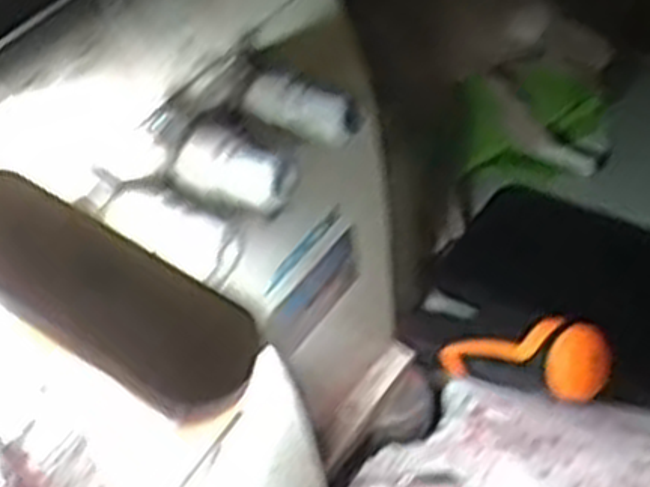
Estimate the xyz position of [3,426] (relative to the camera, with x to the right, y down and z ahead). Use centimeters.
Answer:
(-8.3, 4.7, 31.2)

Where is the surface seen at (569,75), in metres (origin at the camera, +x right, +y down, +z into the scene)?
(0.123, -0.084, 0.599)

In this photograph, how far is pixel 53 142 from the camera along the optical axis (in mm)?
329

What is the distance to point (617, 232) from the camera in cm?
59.0

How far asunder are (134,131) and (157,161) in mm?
11

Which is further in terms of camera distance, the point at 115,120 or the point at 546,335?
the point at 546,335

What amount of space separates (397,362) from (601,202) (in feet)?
0.512

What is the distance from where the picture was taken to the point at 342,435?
1.597ft

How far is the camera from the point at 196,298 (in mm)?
264

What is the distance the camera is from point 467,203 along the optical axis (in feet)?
2.017

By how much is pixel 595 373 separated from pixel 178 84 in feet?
0.653

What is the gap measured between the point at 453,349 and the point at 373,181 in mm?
84

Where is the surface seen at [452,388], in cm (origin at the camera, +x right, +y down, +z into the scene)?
(5.6, 6.4, 53.0)

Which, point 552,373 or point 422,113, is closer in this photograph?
point 552,373

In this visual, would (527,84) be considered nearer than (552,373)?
No

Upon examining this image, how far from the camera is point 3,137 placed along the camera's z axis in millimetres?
322

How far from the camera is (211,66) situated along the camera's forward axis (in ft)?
1.189

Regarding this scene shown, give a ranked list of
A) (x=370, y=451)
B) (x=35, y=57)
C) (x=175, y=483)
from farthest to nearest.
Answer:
(x=370, y=451) > (x=175, y=483) > (x=35, y=57)

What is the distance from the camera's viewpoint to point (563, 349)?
1.464 ft

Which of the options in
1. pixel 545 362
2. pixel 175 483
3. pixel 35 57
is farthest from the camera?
pixel 545 362

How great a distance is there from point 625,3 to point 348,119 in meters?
0.367

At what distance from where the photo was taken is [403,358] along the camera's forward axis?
517 millimetres
